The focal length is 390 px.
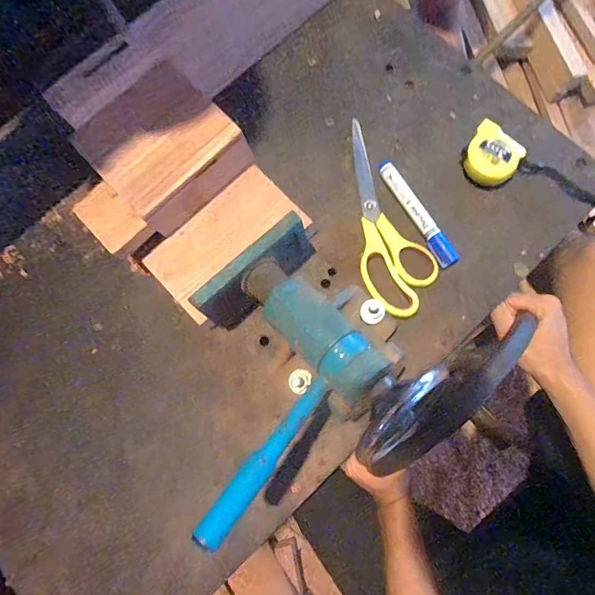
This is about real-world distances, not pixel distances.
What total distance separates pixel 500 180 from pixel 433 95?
0.139m

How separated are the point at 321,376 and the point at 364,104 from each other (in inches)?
13.28

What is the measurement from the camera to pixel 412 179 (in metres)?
0.436

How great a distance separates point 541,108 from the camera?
1.021 m

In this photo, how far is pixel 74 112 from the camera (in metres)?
0.409

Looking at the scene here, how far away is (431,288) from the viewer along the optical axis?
402 millimetres

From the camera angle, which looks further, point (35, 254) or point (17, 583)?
point (35, 254)

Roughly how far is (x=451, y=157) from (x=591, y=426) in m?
0.328

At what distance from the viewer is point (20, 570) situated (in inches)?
15.78

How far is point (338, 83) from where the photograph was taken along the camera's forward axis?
473mm

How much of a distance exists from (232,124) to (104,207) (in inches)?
5.83

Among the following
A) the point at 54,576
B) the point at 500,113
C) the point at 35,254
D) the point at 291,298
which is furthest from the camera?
the point at 35,254

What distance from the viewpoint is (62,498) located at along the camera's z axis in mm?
412

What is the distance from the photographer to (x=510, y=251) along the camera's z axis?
39.4 centimetres

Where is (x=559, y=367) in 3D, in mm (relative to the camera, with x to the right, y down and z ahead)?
(287, 77, 381)

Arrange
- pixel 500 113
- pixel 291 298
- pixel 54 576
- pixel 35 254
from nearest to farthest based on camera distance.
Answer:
pixel 291 298
pixel 54 576
pixel 500 113
pixel 35 254

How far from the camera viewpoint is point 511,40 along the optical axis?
101.9cm

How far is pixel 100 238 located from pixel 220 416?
211mm

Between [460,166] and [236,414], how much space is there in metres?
0.367

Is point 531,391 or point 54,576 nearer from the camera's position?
point 54,576

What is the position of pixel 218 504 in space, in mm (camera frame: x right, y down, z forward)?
(-49, 135, 251)

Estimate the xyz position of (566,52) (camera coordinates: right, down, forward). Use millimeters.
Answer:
(706, -639, 955)

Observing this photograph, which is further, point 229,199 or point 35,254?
point 35,254
